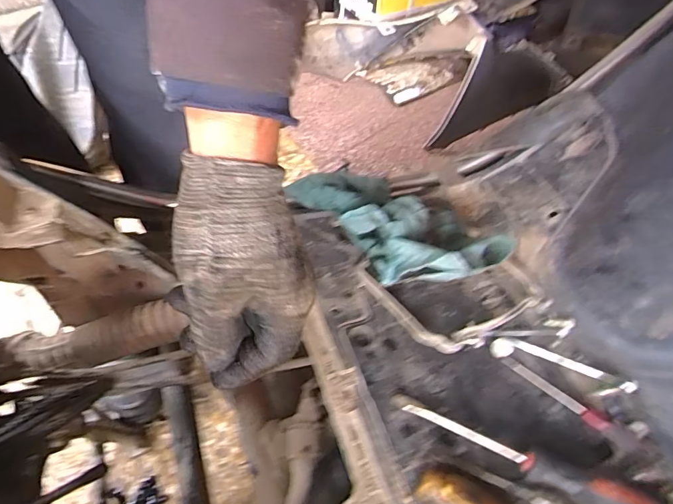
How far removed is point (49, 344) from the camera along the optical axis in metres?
0.385

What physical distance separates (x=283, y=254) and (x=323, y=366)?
0.168 metres

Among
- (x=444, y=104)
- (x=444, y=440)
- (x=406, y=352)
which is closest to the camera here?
(x=444, y=440)

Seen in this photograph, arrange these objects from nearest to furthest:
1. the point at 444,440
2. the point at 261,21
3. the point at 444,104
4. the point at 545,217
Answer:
the point at 261,21
the point at 444,440
the point at 545,217
the point at 444,104

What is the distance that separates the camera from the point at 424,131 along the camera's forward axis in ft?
3.387

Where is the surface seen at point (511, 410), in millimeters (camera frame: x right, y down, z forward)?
(140, 126, 357)

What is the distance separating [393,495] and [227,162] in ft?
0.810

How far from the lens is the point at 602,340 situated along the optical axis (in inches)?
15.25

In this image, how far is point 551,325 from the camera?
1.335 ft

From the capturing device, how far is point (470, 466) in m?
0.319

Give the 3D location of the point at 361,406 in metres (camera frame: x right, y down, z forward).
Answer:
(0.019, 0.120, 0.347)

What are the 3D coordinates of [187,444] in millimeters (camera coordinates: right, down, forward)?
(-138, 179, 415)

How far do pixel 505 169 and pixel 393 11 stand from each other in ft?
2.355

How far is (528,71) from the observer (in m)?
1.126

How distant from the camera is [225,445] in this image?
0.624m

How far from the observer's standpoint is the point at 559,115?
478 mm

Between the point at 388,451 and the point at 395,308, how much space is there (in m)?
0.115

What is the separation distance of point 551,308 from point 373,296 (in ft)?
0.543

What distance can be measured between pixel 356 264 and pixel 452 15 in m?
0.789

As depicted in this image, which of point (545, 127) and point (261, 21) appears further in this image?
point (545, 127)

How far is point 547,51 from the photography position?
113.0cm

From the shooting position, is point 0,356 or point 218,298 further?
point 0,356
